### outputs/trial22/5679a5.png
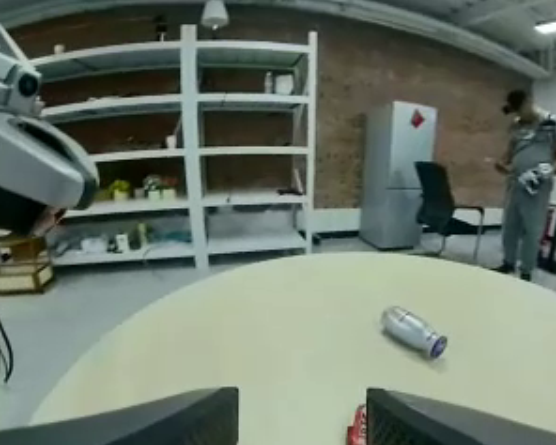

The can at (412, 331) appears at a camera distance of 36 cm.
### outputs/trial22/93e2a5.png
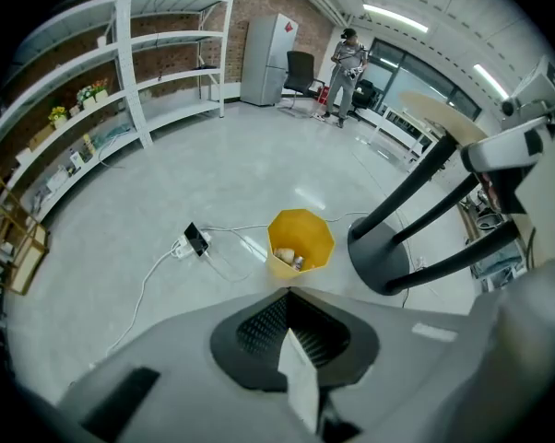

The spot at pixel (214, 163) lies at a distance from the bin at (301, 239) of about 86 cm.
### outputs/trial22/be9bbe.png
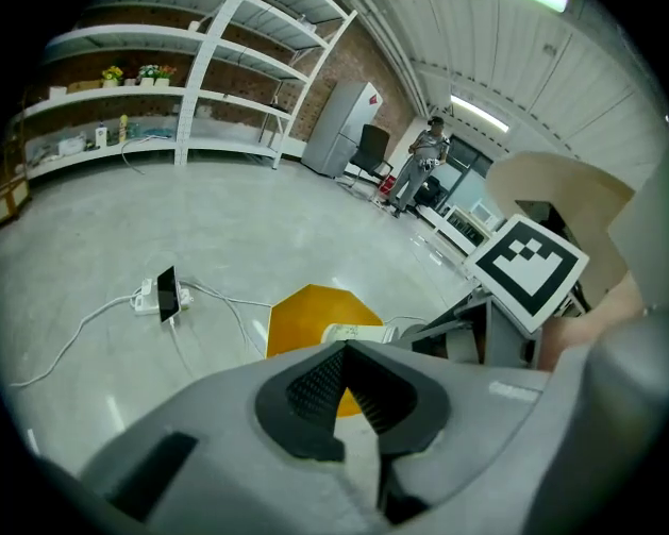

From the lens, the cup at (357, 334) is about 20 cm away.
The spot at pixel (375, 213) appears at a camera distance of 202 cm.
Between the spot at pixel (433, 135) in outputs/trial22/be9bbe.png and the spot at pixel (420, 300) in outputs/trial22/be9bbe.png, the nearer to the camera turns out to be the spot at pixel (420, 300) in outputs/trial22/be9bbe.png.
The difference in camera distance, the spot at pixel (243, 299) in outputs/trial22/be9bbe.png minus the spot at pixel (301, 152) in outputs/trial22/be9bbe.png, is -171 cm.
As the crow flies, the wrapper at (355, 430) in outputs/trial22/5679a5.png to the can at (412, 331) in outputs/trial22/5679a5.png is 18 cm.
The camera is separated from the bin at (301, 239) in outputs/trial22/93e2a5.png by 60 cm.
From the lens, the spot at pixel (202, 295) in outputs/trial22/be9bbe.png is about 44 cm away.
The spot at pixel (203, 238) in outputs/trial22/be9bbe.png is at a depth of 58 cm.
